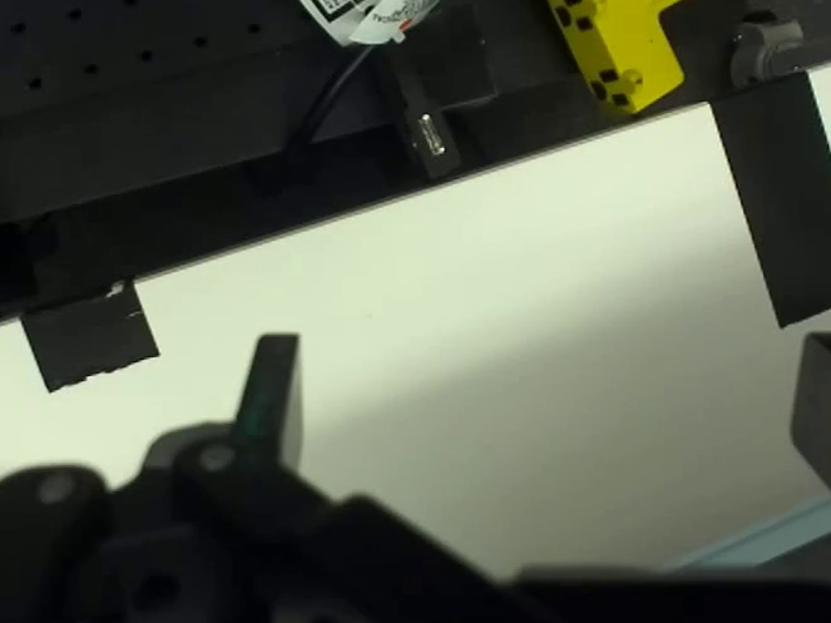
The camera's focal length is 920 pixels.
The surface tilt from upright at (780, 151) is 89 degrees.
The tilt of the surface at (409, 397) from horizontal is 0 degrees.
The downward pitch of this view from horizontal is 78 degrees.
